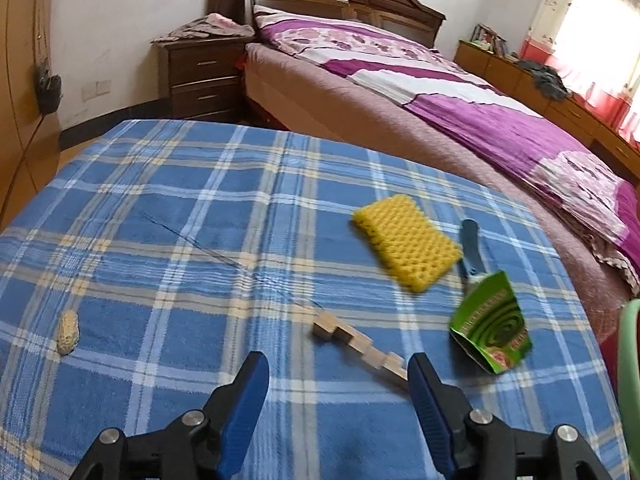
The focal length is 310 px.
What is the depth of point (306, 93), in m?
0.997
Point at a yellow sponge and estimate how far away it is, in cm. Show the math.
Position in the image: (407, 242)
Endpoints: (369, 204), (442, 277)
Apparent size = sqrt((442 - 369)**2 + (277 - 204)**2) = 103 px
Actual size ~ 8.0 cm
Depth = focal length * actual size / apparent size = 310 * 8.0 / 103 = 24.1 cm
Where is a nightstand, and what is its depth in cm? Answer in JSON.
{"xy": [201, 74], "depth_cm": 114.3}
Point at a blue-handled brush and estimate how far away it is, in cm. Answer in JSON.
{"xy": [470, 248], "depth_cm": 23.8}
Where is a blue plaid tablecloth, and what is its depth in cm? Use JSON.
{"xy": [156, 269], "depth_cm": 17.1}
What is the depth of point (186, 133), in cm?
28.3
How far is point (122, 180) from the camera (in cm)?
21.5
